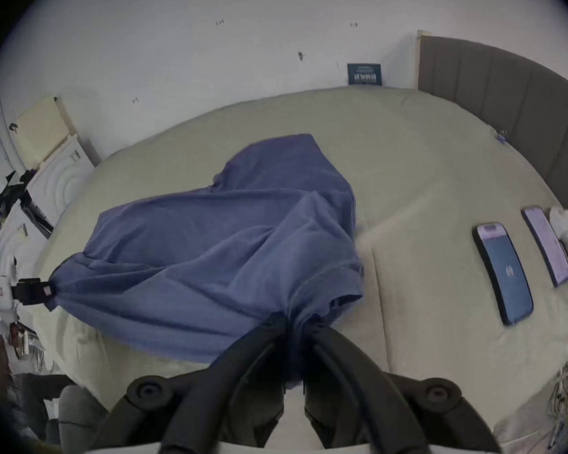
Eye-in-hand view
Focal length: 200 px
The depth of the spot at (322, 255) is 15.3 centimetres.
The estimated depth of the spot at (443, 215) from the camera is 21.5 centimetres.
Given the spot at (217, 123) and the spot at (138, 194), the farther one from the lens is the spot at (217, 123).
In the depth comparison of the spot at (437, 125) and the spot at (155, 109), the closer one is the spot at (437, 125).
